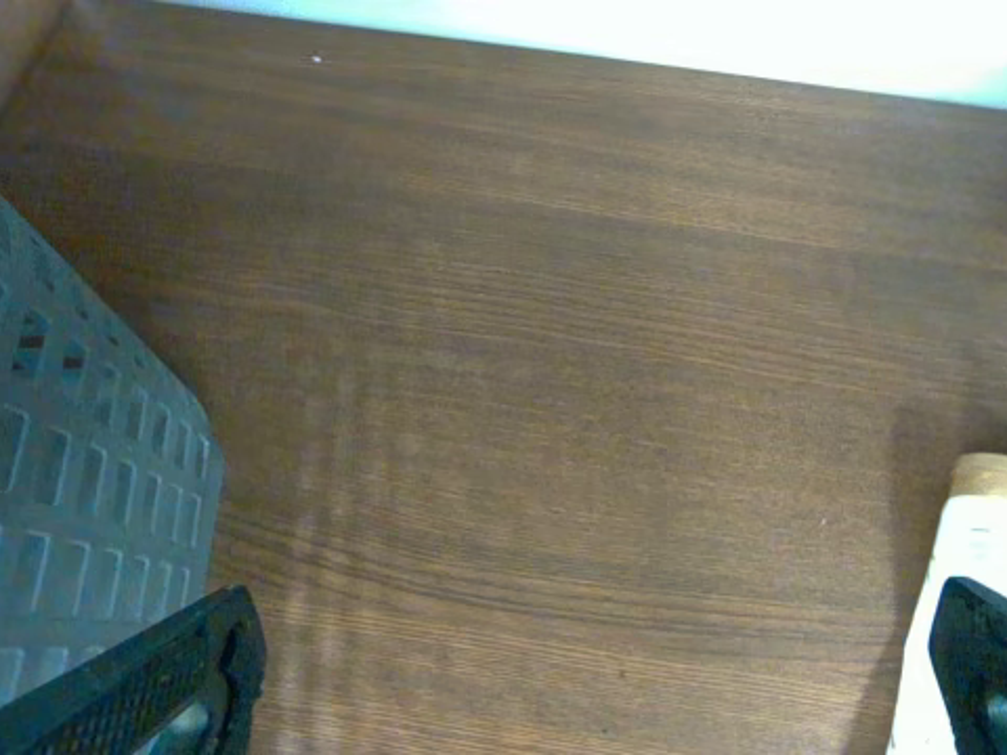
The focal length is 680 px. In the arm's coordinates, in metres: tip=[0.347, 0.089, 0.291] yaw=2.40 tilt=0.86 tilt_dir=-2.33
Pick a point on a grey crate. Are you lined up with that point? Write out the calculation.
Grey crate: pixel (76, 460)
Going straight down, the gripper lands at: (589, 655)
Offset right in the image ≈ -0.202 m
Offset up in the image ≈ 0.065 m
Image right, in the arm's axes = (cos(yaw), sin(yaw)) = (cos(2.40), sin(2.40)) = (-0.737, 0.675)
Image up, in the arm's axes = (-sin(yaw), cos(yaw)) = (-0.675, -0.737)
Move = offset right × image right + offset up × image up = -0.202 × (-0.737, 0.675) + 0.065 × (-0.675, -0.737) = (0.105, -0.184) m
Goal = tip + move = (0.347, 0.089) + (0.105, -0.184) = (0.452, -0.095) m
Length of the move = √(0.105² + (-0.184)²) = 0.212 m
Lined up (within 0.02 m)? 0.212 ≥ 0.02, so no
